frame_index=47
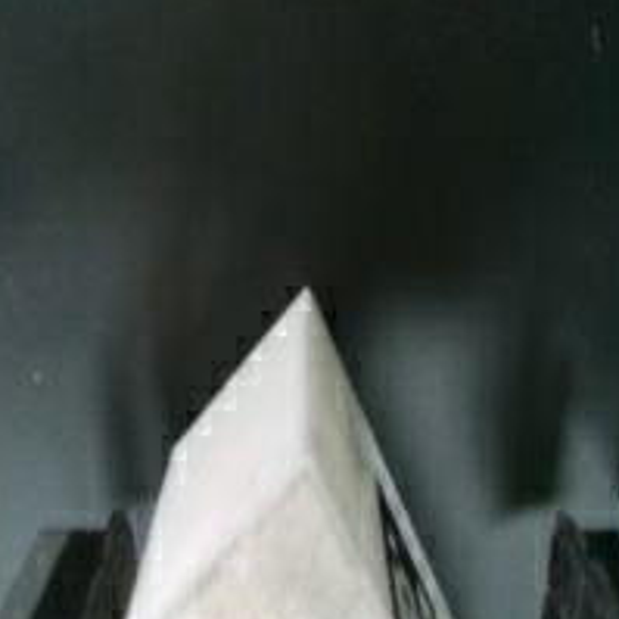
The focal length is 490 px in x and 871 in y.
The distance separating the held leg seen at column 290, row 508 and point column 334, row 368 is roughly 2.5 cm.
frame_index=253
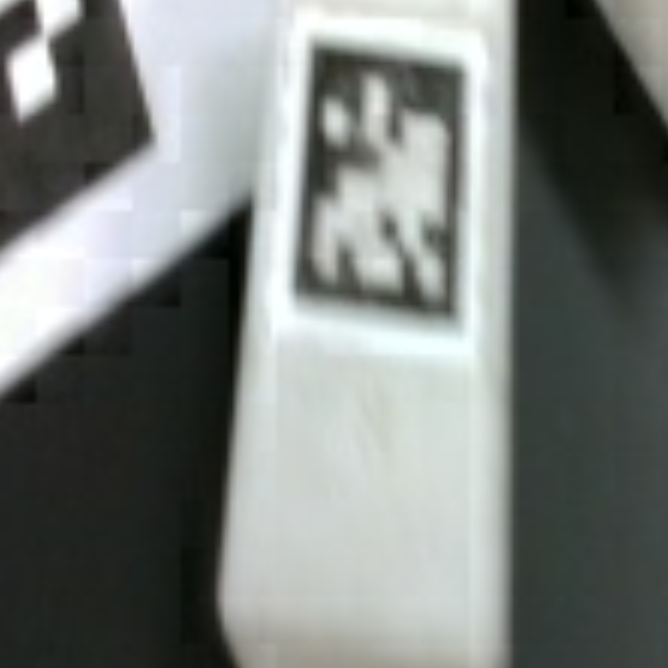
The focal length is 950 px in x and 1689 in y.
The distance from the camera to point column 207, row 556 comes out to 13.4 cm.
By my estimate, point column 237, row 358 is 14.1 cm from the camera.
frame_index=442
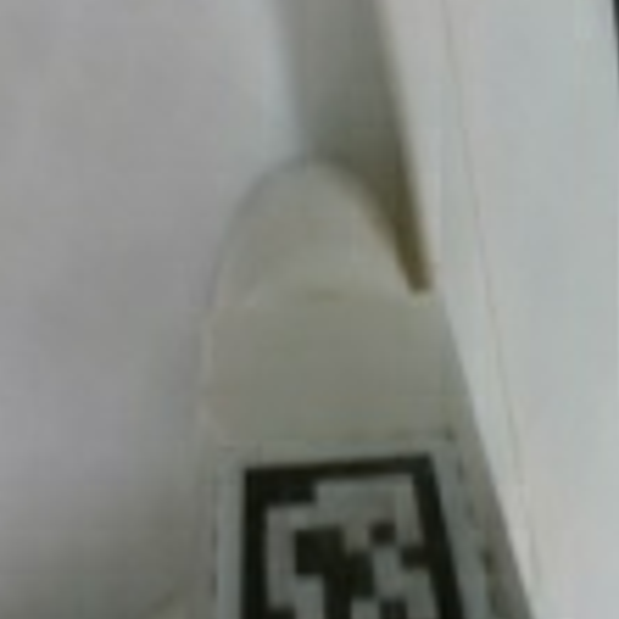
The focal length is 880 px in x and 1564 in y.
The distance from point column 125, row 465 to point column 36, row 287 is 2.3 cm.
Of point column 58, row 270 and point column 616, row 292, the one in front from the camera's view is point column 616, row 292.
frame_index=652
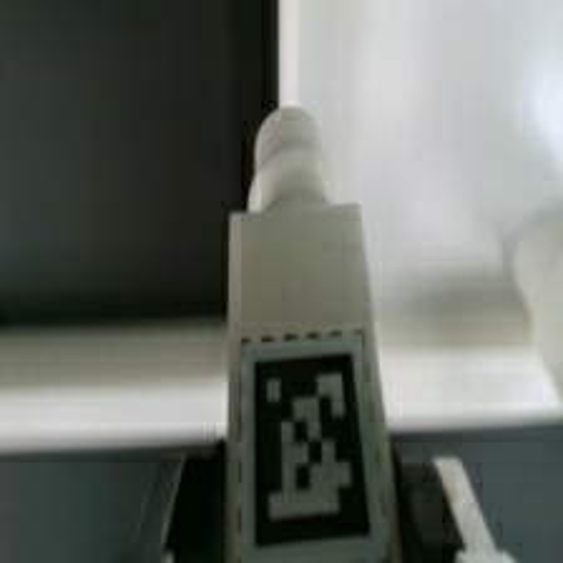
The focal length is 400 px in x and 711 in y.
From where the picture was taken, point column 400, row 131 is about 18.9 cm away.
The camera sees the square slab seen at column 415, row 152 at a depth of 19.2 cm.
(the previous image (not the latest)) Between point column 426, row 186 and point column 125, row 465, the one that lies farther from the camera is point column 125, row 465.
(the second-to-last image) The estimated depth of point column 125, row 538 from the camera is 15.6 cm.
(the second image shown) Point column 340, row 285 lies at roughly 11.1 cm from the camera.
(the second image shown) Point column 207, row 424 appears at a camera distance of 13.9 cm.
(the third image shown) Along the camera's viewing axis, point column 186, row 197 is 14.5 cm out.
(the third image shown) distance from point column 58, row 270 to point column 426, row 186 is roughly 6.3 cm
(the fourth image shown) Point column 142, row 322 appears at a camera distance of 22.1 cm.
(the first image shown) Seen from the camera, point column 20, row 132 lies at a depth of 7.6 cm.
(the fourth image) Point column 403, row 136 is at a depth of 19.0 cm.
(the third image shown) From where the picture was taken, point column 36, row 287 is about 14.6 cm away.
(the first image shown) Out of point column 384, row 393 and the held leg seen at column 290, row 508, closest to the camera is the held leg seen at column 290, row 508.
